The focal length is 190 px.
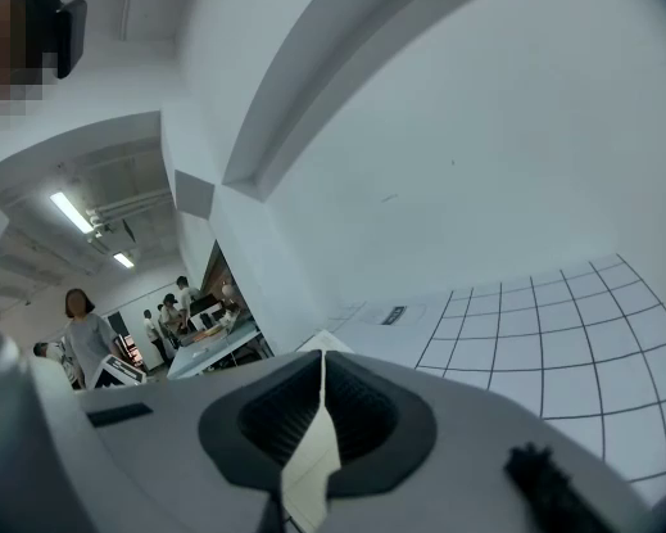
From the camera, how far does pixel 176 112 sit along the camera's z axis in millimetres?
653

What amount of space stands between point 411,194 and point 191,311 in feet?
7.321

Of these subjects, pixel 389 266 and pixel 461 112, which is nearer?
pixel 461 112

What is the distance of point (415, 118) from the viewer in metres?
0.342

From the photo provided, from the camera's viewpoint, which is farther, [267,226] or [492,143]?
[267,226]

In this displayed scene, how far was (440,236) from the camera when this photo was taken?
0.423m

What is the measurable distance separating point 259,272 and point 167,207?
348.2 centimetres

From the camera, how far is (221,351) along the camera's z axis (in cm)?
105.3

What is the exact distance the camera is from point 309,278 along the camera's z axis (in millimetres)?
859

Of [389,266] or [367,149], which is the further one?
[389,266]

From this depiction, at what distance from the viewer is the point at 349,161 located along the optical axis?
49.6 centimetres

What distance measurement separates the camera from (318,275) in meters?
0.805

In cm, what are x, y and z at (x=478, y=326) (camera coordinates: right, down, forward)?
(25.5, 10.9, 29.4)

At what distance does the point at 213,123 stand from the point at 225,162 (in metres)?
0.207

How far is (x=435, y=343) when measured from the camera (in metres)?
0.317

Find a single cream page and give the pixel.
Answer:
(312, 466)

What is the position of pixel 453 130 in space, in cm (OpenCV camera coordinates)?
(24.7, -27.0, 30.5)

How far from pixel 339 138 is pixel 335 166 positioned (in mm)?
83
